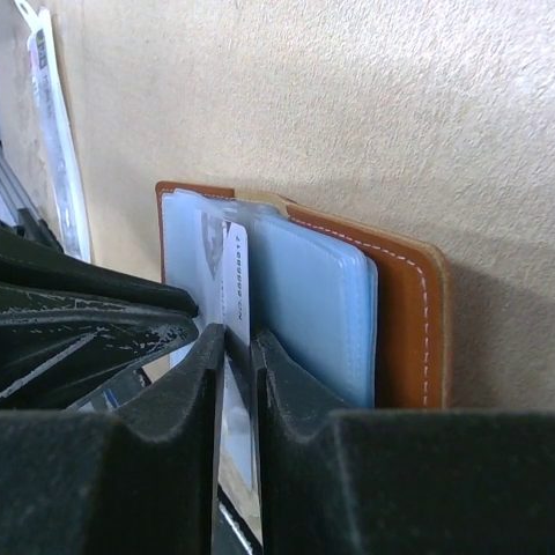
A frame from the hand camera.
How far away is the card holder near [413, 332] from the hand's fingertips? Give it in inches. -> 2.7 inches
